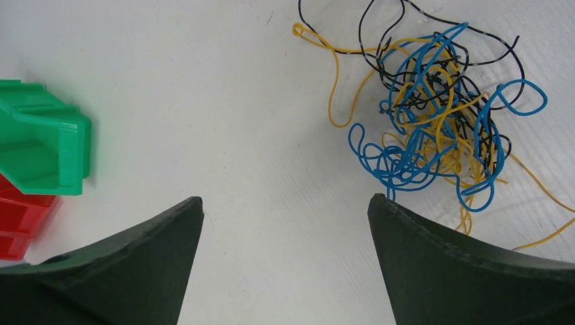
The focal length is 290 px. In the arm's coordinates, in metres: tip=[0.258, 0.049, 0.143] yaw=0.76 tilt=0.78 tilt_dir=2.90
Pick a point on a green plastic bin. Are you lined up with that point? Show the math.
Green plastic bin: at (62, 165)
Spot straight below the gripper: (355, 153)
Gap right in the image ≈ -0.406 m
Gap up in the image ≈ -0.047 m
Image right, in the arm's axes = (cos(yaw), sin(yaw)) = (cos(0.76), sin(0.76)) = (0.725, 0.689)
Image up, in the arm's axes = (-sin(yaw), cos(yaw)) = (-0.689, 0.725)
Move = gap right × image right + gap up × image up = -0.406 × (0.725, 0.689) + (-0.047) × (-0.689, 0.725) = (-0.262, -0.314) m
New position = tip + move = (0.258, 0.049) + (-0.262, -0.314) = (-0.004, -0.265) m
Length of the move = √((-0.262)² + (-0.314)²) = 0.409 m
Lined up (within 0.02 m)? 0.409 ≥ 0.02, so no
